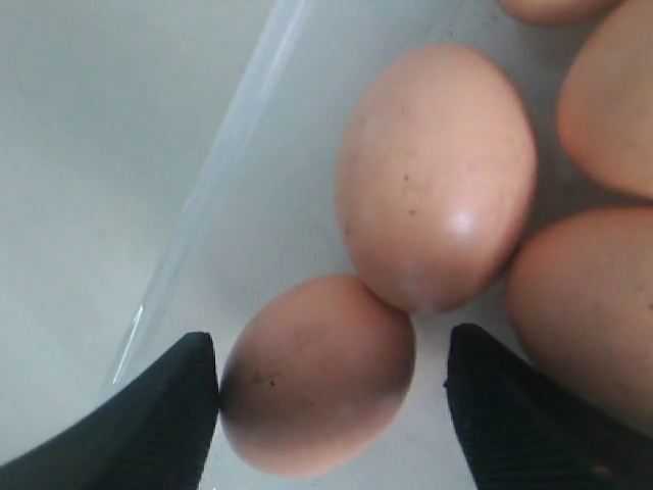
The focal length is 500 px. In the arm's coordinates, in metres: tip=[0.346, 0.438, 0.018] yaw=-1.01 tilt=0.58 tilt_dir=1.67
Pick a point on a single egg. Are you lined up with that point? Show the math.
Single egg: at (315, 378)
Spot straight below the gripper: (331, 366)
Error right in the image: about 0.005 m (as if seen from straight overhead; perspective puts the point's pixel left of the landing spot)
Error up in the image: about 0.005 m (as if seen from straight overhead; perspective puts the point's pixel below the landing spot)
Image right, in the arm's axes = (cos(yaw), sin(yaw)) = (cos(-1.01), sin(-1.01)) = (0.532, -0.847)
Image up, in the arm's axes = (-sin(yaw), cos(yaw)) = (0.847, 0.532)
Move = error right * image right + error up * image up = 0.005 * (0.532, -0.847) + 0.005 * (0.847, 0.532) = (0.007, -0.002) m
Goal = tip + move = (0.346, 0.438) + (0.007, -0.002) = (0.353, 0.436) m
Length of the move = sqrt(0.007^2 + (-0.002)^2) = 0.007 m
Lined up (within 0.02 m)? 0.007 < 0.02, so yes
